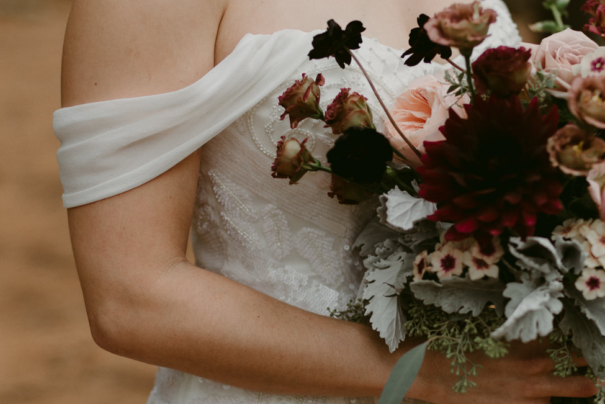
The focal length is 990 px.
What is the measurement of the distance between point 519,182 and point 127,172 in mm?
619

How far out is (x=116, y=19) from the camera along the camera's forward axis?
5.06ft

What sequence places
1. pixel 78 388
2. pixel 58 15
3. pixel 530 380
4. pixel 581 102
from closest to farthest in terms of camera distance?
pixel 581 102 < pixel 530 380 < pixel 78 388 < pixel 58 15

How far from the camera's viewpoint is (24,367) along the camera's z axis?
19.7 feet

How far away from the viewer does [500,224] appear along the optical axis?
1355 millimetres

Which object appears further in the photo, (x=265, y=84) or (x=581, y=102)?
(x=265, y=84)

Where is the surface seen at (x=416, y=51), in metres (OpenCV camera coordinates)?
(0.17, -0.22, 1.47)

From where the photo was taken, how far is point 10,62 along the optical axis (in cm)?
1160

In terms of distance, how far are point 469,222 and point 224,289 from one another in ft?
1.58

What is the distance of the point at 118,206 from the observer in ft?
5.20

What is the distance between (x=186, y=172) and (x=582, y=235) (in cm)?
65

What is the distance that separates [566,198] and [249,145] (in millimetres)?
551

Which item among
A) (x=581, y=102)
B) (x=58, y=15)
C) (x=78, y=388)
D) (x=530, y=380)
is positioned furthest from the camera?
(x=58, y=15)

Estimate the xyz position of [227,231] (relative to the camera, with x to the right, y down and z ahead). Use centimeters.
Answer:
(-13, 5, 179)

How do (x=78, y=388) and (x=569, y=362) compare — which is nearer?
(x=569, y=362)

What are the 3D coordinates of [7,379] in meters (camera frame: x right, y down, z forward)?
(-1.72, 1.04, 5.84)

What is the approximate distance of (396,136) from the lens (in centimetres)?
154

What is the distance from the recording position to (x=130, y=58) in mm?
1557

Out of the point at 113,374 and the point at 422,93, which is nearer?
the point at 422,93

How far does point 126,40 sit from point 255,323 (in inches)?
19.7

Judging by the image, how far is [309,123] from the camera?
169cm

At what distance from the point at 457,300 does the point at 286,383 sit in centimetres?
39

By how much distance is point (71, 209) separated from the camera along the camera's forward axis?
1.61m
